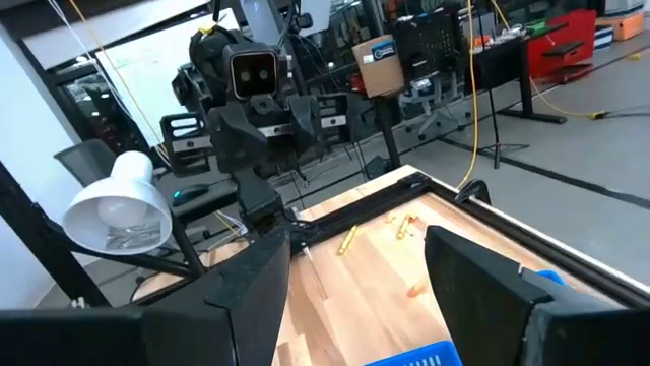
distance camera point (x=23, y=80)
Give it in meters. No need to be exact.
Around 2.7 m.

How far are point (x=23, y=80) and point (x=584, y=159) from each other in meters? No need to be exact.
They're about 4.3 m apart.

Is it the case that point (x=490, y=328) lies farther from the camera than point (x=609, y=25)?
No.

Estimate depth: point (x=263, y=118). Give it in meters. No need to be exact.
0.3 m, roughly.

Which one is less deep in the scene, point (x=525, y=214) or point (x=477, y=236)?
Point (x=477, y=236) is closest.

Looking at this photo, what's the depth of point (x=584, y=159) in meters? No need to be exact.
Roughly 2.1 m from the viewpoint.

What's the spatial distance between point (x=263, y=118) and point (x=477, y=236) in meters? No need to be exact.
Around 0.4 m, point to point.

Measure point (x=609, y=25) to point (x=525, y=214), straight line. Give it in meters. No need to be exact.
3.6 m or so.

